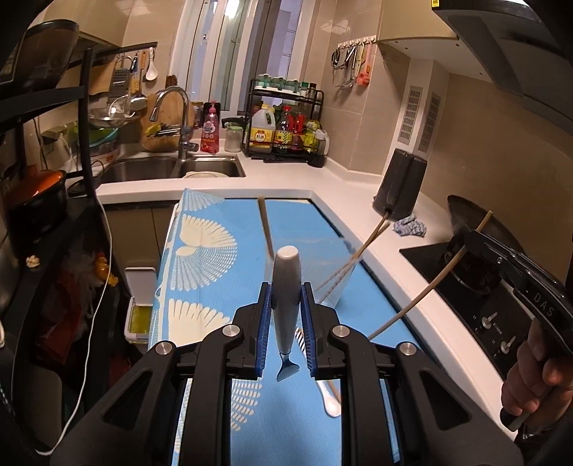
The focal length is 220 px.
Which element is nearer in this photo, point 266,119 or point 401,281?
point 401,281

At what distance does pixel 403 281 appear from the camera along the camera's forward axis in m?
0.449

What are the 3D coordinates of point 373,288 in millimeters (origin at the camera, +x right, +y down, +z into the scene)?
(212, 134, 500)

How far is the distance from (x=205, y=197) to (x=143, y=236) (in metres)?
0.311

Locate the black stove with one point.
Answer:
[447,262]

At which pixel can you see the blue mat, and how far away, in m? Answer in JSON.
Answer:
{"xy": [200, 287], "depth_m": 0.407}

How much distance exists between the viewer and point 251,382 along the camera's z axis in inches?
10.89

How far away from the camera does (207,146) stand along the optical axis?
1.048 meters

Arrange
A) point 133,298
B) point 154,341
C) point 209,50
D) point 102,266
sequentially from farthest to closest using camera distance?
point 209,50 > point 133,298 > point 102,266 > point 154,341

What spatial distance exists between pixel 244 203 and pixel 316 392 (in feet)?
1.929

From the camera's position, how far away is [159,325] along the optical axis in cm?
30.3

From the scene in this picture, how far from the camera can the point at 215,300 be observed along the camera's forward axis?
393 millimetres

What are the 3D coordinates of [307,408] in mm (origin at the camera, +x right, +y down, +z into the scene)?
(31, 260, 251)

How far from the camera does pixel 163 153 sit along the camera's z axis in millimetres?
987

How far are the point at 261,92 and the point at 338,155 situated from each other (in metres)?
0.508

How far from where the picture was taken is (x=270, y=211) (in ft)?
2.329

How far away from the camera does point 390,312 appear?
43.7cm

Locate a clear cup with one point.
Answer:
[338,287]

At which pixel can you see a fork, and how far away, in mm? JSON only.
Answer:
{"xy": [285, 287], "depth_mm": 105}

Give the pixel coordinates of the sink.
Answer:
[172,169]

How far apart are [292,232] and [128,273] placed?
0.708 metres

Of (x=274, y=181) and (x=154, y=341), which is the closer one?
(x=154, y=341)
